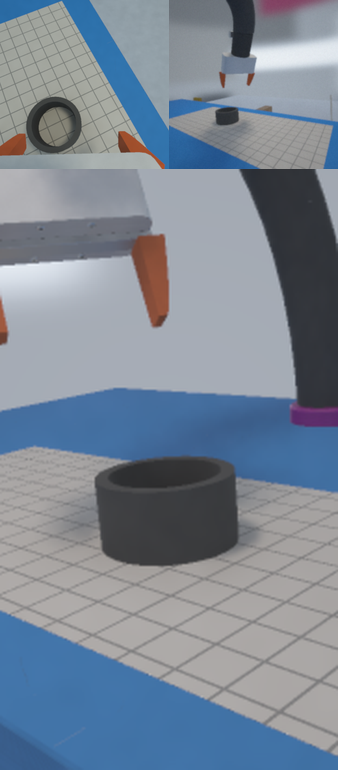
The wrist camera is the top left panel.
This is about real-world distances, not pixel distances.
I want to know how far pixel x=130, y=52 is from pixel x=72, y=23.
Estimated: 96.6 cm.
Is pixel x=72, y=23 nearer to the point the photo was taken from than pixel x=130, y=52? Reply YES or NO.
YES
whats closer to the camera pixel x=159, y=127 or pixel x=91, y=22
Pixel x=159, y=127 is nearer.
I'd like the distance from the camera to pixel x=148, y=146.
31.2 cm, roughly.
Determine whether pixel x=73, y=66 is located at a distance greater than 70 cm from the camera. Reply YES or NO.
NO
Say the depth of pixel x=35, y=118.
Roughly 29.7 cm from the viewpoint.
Calculate the distance from pixel x=91, y=22 to pixel x=73, y=66.
Straight line: 12.8 cm.
Estimate the real-world distance between pixel x=159, y=127 and pixel x=35, y=118.
Around 23.9 cm, point to point.
